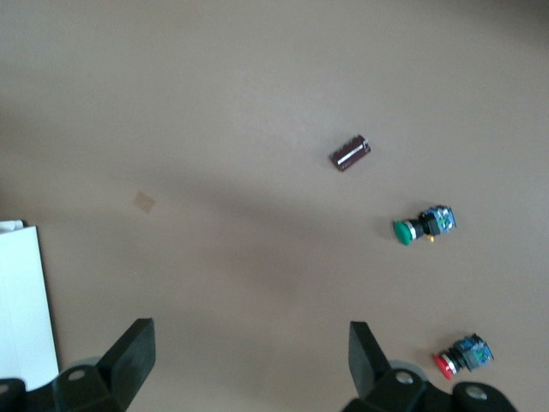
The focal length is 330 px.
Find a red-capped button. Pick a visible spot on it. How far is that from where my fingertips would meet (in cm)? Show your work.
Where the fingertips would meet: pixel (254, 328), depth: about 16.4 cm
Red-capped button: pixel (462, 355), depth: about 50.5 cm
Forward = object depth - fingertip depth = 50.5 - 16.4 = 34.1 cm
Right of the fingertips: about 29.7 cm
Down from the fingertips: about 16.8 cm
Straight-line distance = sqrt(forward^2 + right^2 + down^2) = sqrt(34.1^2 + 29.7^2 + 16.8^2) = 48.2 cm
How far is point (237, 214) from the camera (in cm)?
50.9
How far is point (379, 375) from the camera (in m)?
0.112
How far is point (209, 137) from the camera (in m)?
0.493
